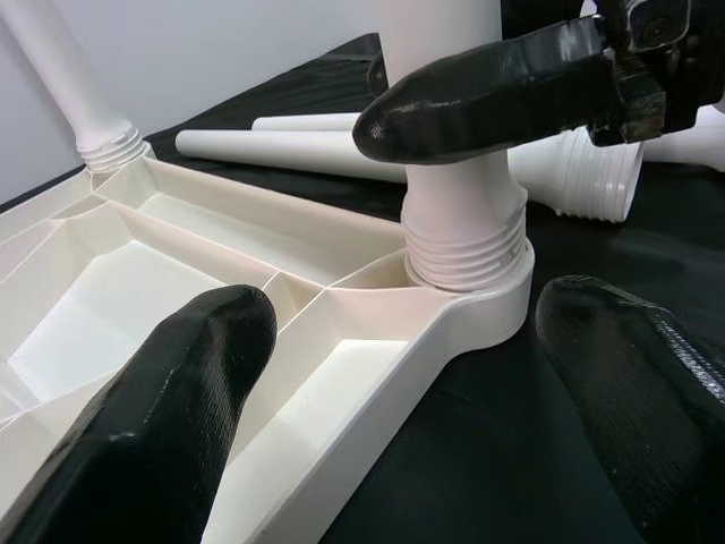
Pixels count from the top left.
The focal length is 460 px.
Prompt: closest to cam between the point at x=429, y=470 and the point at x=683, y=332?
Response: The point at x=683, y=332

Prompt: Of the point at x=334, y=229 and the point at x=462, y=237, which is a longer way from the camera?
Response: The point at x=334, y=229

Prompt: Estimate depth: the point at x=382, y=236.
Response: 8.5 inches

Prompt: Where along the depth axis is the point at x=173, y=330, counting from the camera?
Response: 2.9 inches

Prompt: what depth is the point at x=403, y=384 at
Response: 6.2 inches

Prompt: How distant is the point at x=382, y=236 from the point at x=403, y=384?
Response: 3.2 inches

